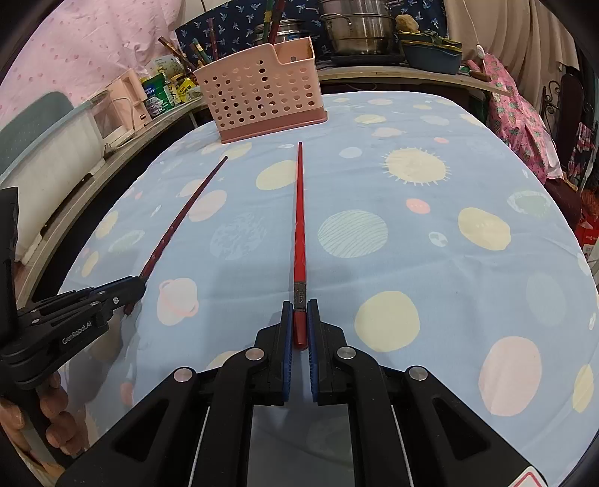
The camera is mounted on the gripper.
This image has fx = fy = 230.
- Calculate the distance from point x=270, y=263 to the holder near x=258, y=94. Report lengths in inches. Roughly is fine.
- approx 11 inches
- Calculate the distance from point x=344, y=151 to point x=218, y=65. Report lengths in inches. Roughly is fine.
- approx 9 inches
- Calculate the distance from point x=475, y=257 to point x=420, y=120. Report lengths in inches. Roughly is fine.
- approx 10 inches
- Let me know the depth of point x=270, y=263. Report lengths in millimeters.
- 160 millimeters from the camera.
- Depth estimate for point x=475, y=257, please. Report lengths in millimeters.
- It's about 121 millimeters away.
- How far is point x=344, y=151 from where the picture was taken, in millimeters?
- About 237 millimeters from the camera.
